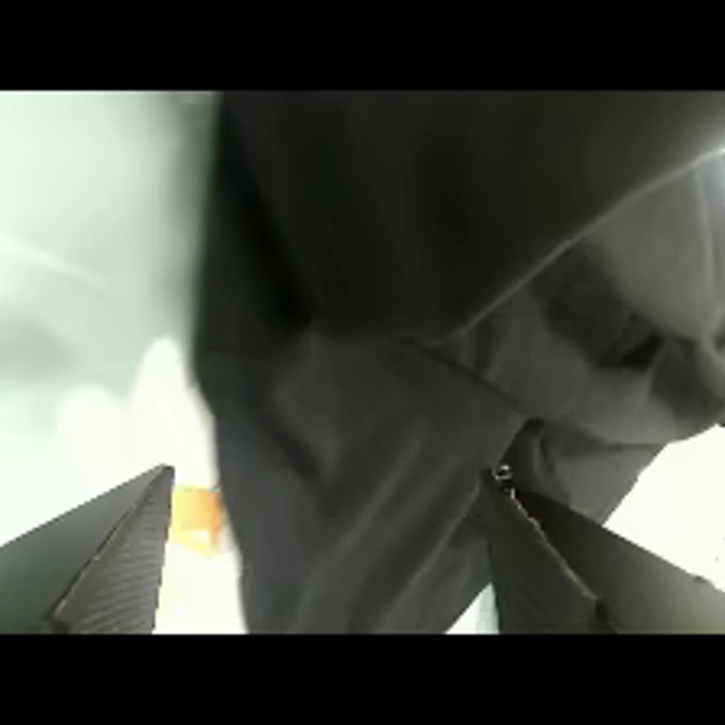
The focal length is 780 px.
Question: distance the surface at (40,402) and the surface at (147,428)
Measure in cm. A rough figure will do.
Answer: 3 cm.

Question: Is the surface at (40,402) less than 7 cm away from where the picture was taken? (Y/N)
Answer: N.

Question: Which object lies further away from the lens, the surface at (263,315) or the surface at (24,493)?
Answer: The surface at (263,315).

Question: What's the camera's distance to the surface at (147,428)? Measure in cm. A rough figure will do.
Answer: 19 cm.

